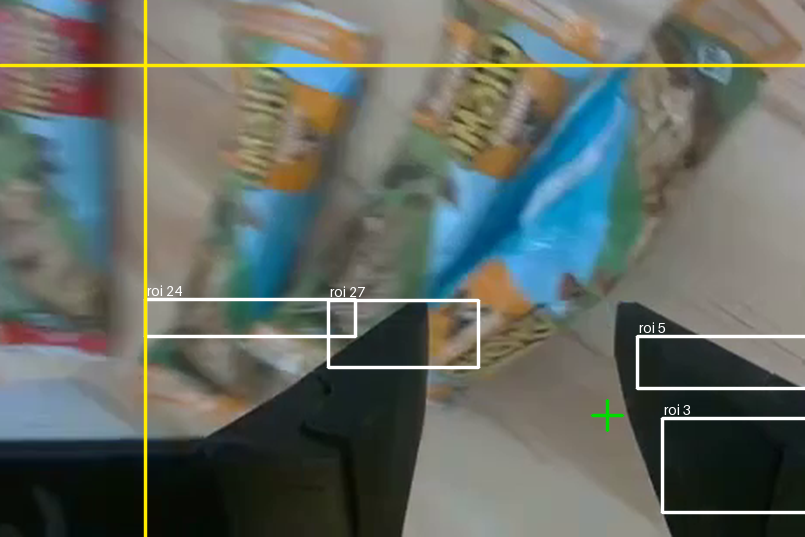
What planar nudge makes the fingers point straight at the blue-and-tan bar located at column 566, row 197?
Shift it 0.5 in right and 0.5 in up.
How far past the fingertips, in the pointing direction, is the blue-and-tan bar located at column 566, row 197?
Estimated 1.6 in.
